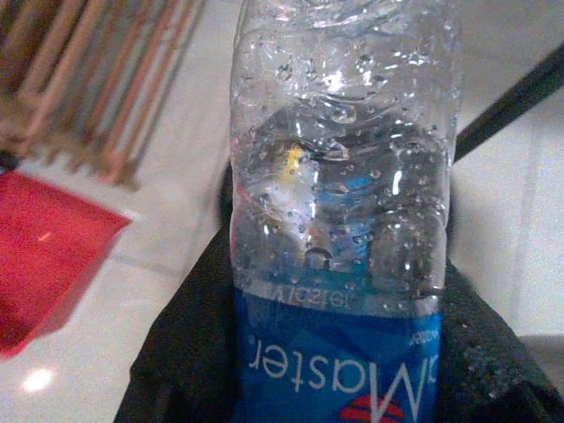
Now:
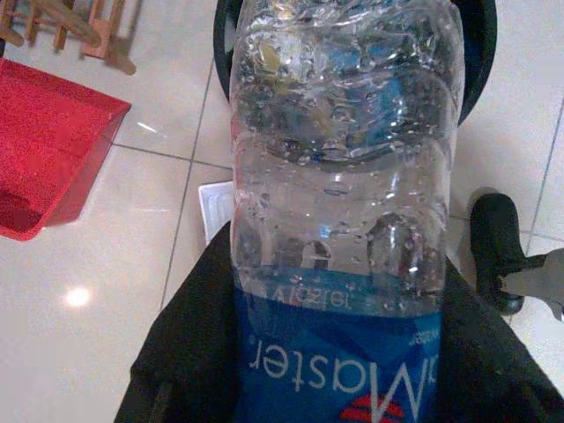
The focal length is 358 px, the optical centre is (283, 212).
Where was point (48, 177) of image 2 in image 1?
[41, 282]
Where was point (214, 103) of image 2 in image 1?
[209, 223]
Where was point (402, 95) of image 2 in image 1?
moved
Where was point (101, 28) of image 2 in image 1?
[115, 160]
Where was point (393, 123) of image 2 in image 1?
moved
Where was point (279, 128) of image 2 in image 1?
moved
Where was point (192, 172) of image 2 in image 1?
hidden
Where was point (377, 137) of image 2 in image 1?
moved
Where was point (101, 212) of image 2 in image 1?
[89, 321]
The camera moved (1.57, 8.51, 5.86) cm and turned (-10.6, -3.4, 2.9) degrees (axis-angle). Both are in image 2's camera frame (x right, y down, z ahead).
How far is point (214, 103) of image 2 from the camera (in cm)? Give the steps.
In image 1: (209, 223)
Lens distortion: small
With the camera's turn undone = (209, 223) rotated by (10.6, 3.4, -2.9) degrees = (229, 160)
Disparity in y = 160 - 103 = 57 px
Pixels from centre = 160 - 212 = -52 px
Depth = (focal length · move down - pixels from centre · move ahead) / disparity = (358 · 8.51 - (-52) · 5.86) / 57 = (3046.58 - (-304.72)) / 57 = 3351.3 / 57 = 58.8 cm
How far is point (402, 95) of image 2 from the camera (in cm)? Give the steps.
In image 1: it moved, so can't triangulate
Depth by eye ≈ 7.0 cm
